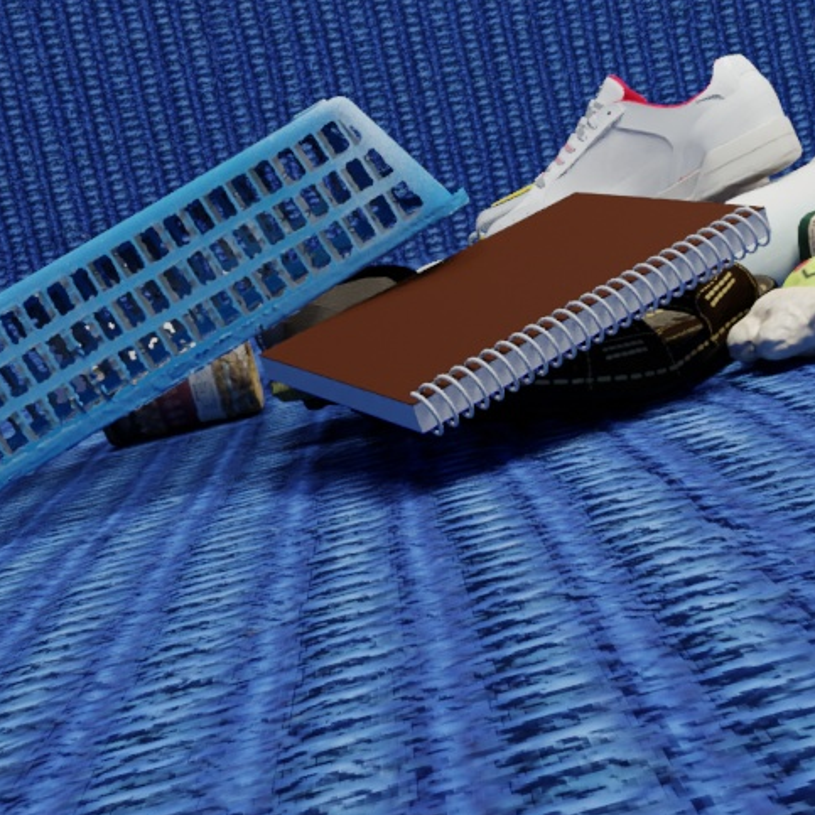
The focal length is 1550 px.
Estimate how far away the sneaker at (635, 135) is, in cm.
106.4
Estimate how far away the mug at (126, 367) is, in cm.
121.2
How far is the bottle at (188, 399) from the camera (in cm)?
106.7
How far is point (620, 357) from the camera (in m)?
0.782
